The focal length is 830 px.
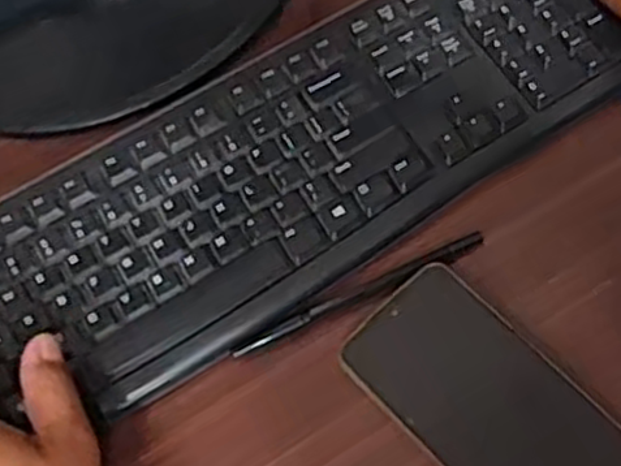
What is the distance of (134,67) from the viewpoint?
24.22 inches

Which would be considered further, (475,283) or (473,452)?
(475,283)

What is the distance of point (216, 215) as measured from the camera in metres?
0.50

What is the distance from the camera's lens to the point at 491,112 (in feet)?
1.57

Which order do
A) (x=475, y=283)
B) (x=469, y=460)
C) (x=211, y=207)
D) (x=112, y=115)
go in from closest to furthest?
(x=469, y=460) < (x=475, y=283) < (x=211, y=207) < (x=112, y=115)

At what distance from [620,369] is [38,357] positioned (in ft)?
0.96

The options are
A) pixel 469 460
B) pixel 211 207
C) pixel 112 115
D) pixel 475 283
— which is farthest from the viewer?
pixel 112 115

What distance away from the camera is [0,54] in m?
0.60

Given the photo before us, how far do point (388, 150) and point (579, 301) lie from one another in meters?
0.14

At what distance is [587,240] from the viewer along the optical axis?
0.45 meters

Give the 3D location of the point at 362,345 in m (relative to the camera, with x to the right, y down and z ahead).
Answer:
(0.029, 0.060, 0.445)

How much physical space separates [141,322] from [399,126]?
17.8cm

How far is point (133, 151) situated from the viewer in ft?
1.73

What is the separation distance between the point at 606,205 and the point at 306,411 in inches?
8.00

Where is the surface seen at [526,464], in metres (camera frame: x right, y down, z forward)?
(0.105, 0.114, 0.394)

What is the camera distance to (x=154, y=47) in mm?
614

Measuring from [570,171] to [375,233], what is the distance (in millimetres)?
120

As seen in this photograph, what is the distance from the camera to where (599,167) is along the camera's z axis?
1.523 ft

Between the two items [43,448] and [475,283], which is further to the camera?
[475,283]

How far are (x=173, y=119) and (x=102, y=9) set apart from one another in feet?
0.40

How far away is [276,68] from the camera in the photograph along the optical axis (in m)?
0.53

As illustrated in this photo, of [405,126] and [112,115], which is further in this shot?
[112,115]

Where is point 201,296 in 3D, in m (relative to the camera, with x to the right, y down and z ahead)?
(-0.056, 0.035, 0.482)
